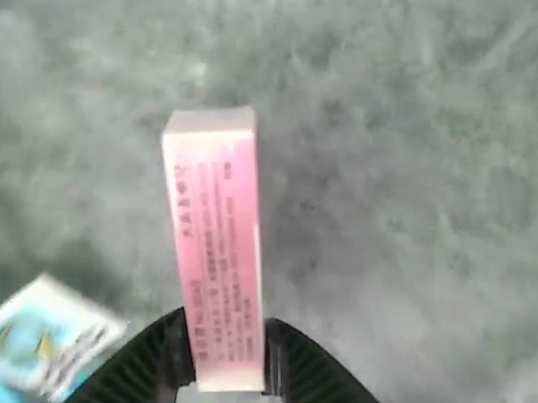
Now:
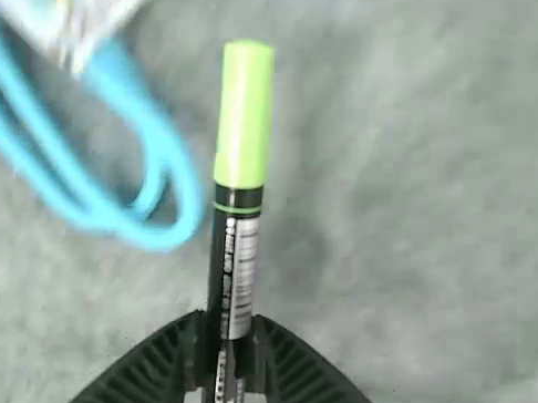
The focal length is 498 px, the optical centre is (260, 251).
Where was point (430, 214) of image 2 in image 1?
[360, 242]
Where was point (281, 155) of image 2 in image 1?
hidden
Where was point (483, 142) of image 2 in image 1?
[402, 162]
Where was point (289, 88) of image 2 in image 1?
hidden
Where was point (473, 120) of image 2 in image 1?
[386, 141]
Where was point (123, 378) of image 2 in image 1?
on the gripper
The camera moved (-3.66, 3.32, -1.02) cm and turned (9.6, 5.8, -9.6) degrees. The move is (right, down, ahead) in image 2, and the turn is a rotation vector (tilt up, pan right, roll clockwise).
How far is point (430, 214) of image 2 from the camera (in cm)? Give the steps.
Match in image 1: (360, 242)
Lens distortion: small
Corrected for the turn = (360, 242) rotated by (-9.6, -5.8, 9.6) degrees = (303, 338)
Parallax in x = 303 - 430 = -127 px
Pixels from centre = 303 - 260 = 43 px
Depth = (focal length * move right - pixels from centre * move ahead) / parallax = (498 * (-3.66) - 43 * (-1.02)) / (-127) = (-1822.68 - (-43.86)) / (-127) = -1778.82 / (-127) = 14.0 cm
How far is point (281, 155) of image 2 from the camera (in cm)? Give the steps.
Match in image 1: hidden, so can't triangulate
Depth by eye ≈ 13.5 cm
